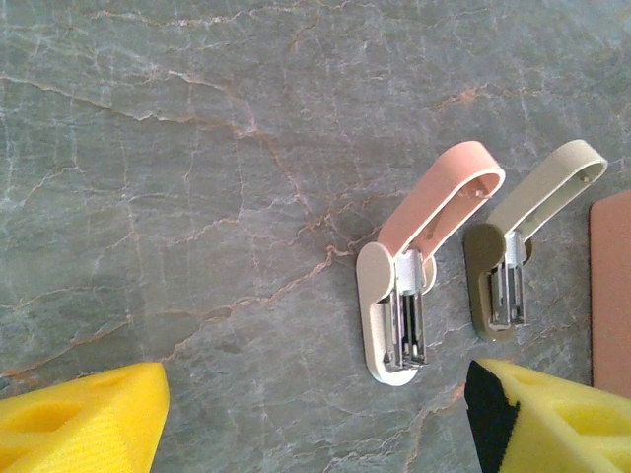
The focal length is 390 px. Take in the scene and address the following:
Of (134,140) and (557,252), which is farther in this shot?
(557,252)

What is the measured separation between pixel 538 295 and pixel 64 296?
26.3 centimetres

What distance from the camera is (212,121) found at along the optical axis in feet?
0.542

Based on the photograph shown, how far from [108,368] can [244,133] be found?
107 mm

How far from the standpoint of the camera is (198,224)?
0.155 m

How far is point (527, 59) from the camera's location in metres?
0.295

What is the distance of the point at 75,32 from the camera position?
145mm

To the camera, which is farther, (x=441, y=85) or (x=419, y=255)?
(x=441, y=85)

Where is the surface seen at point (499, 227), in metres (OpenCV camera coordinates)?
(0.101, -0.006, 0.207)

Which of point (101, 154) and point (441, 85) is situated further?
point (441, 85)

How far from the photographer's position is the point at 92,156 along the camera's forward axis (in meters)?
0.141

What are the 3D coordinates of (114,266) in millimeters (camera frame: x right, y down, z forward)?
(-70, 10, 138)

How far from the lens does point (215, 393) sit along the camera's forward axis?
0.147m

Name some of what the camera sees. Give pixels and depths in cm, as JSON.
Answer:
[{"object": "stapler", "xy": [414, 265], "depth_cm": 17.7}, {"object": "beige lid", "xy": [533, 191], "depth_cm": 19.0}]

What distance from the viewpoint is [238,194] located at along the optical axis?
0.165m

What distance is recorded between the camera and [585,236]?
0.291 m

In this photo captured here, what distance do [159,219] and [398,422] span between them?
0.142 meters

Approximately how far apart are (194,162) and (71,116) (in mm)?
46
